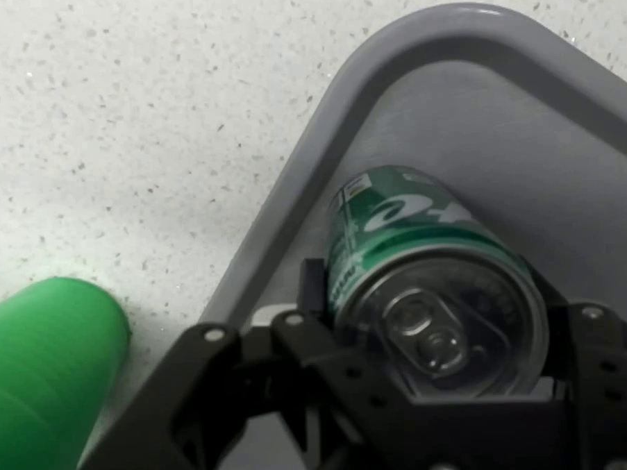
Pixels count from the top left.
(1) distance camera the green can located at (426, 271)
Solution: 13.2 centimetres.
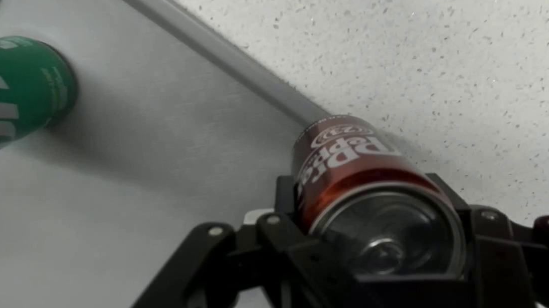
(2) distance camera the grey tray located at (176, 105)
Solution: 25.9 centimetres.
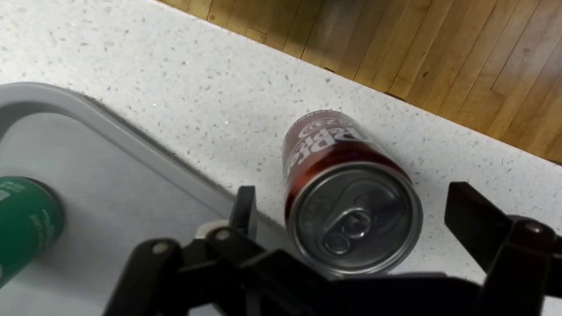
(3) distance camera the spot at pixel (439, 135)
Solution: 24.0 centimetres.
